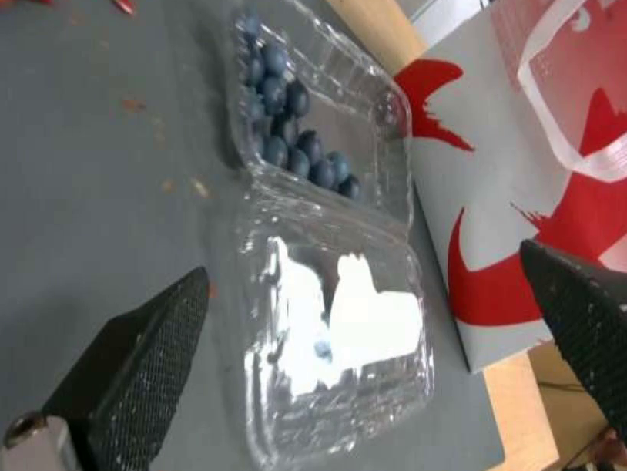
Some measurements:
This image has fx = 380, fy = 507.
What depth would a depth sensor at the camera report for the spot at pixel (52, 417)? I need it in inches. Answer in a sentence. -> Measured from the camera, the spot at pixel (52, 417) is 3 inches away.
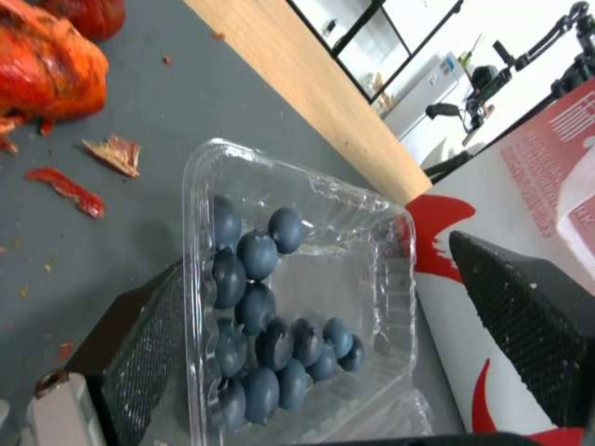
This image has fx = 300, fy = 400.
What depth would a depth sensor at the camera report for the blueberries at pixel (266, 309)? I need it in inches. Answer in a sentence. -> Measured from the camera, the blueberries at pixel (266, 309) are 6 inches away.
